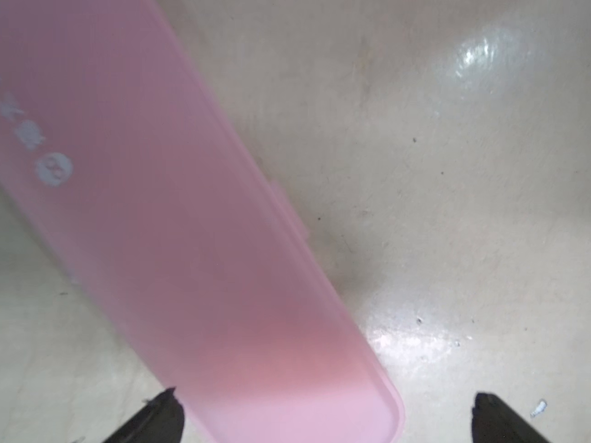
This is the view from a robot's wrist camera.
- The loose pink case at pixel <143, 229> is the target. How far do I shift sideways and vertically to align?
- left by 2.9 inches, then up by 1.4 inches
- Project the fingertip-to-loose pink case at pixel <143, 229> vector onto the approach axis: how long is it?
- 1.8 inches
